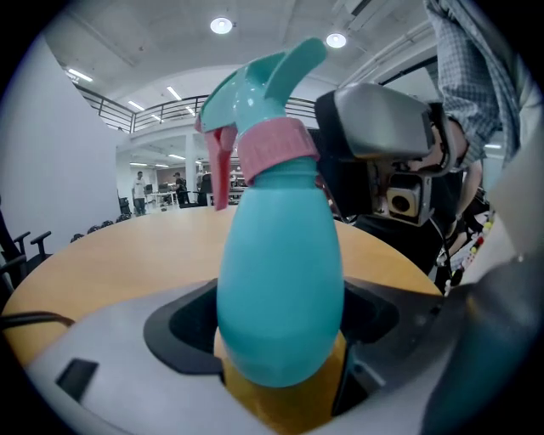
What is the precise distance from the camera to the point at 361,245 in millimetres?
277

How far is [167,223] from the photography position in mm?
396

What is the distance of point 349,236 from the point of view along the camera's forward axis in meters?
0.333

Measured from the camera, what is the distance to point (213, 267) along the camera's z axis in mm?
193

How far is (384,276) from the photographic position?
16.2cm

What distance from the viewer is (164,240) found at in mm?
266

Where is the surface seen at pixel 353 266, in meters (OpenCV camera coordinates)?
(0.144, 0.088, 0.200)

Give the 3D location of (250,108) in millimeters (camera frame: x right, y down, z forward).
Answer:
(-11, -54, 51)

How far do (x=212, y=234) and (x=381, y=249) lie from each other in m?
0.432

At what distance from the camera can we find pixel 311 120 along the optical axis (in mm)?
2536

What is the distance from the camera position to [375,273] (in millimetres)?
174

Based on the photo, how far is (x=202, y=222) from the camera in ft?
1.426

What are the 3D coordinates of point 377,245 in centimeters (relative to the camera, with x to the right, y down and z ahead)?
(26.8, 7.1, 27.1)
